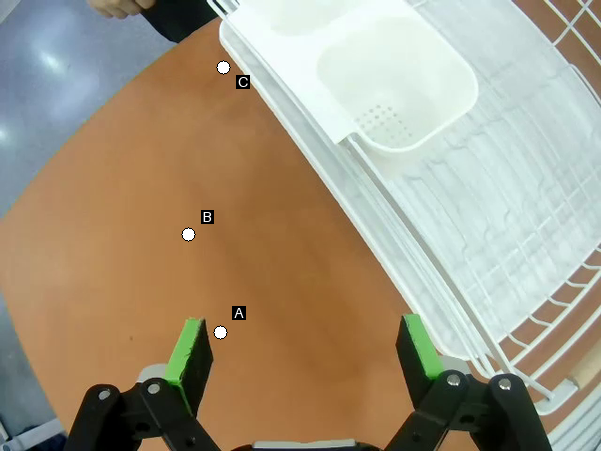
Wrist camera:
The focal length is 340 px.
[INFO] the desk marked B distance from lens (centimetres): 31.4
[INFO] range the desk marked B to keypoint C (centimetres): 18.1
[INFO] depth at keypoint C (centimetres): 33.0
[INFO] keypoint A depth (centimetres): 30.1
